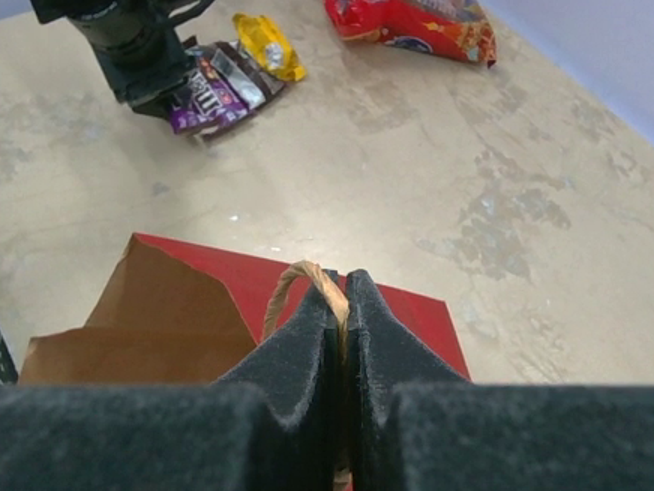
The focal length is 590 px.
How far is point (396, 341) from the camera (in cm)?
9.6
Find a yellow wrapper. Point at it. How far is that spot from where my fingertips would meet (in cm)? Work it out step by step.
Where the fingertips would meet: at (342, 280), depth ≈ 15.0 cm
Yellow wrapper: at (263, 38), depth ≈ 69.2 cm
Forward = object depth − fingertip depth = 69.2 − 15.0 = 54.2 cm
Right of the fingertips ≈ -9.8 cm
Down from the fingertips ≈ -22.7 cm
Distance = √(forward² + right² + down²) = √(54.2² + (-9.8)² + (-22.7)²) = 59.6 cm
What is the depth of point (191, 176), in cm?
60.7
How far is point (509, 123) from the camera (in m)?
0.698
